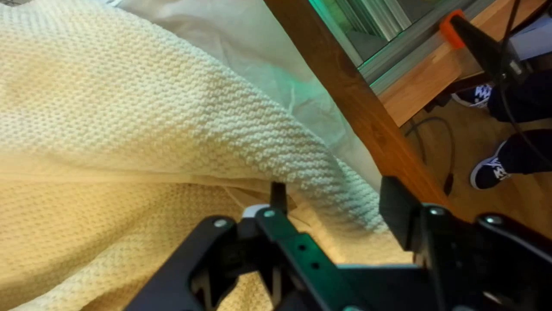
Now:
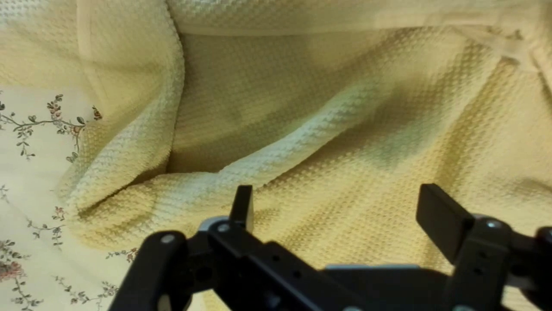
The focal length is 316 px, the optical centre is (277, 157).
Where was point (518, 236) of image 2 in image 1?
on the gripper
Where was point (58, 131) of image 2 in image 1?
out of view
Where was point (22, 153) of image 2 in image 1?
out of view
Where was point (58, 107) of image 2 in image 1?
out of view
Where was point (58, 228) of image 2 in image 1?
out of view
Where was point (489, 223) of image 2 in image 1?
on the gripper
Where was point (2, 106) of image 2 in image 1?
out of view
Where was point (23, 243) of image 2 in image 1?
out of view
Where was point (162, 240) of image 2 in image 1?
on the gripper
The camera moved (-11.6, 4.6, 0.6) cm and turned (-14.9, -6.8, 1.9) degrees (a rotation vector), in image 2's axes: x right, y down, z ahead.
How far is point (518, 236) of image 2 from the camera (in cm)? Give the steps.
In image 1: it moves with the camera, so can't triangulate
Estimated depth ≈ 11.4 cm
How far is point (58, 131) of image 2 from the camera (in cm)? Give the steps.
In image 1: out of view, so can't triangulate
Estimated depth ≈ 37.7 cm
